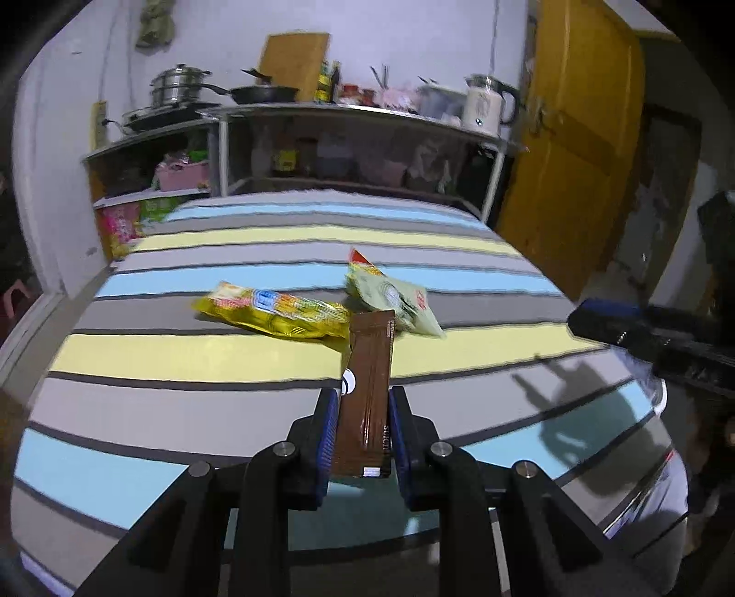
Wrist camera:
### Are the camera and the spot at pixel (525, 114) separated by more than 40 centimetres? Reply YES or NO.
YES

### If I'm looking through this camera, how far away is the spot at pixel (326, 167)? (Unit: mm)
1102 millimetres

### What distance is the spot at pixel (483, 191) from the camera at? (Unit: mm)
1118 millimetres

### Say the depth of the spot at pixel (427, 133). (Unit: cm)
100.1 centimetres

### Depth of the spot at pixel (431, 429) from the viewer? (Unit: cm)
9.0 centimetres

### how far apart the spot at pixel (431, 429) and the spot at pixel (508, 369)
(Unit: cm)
14.6 centimetres

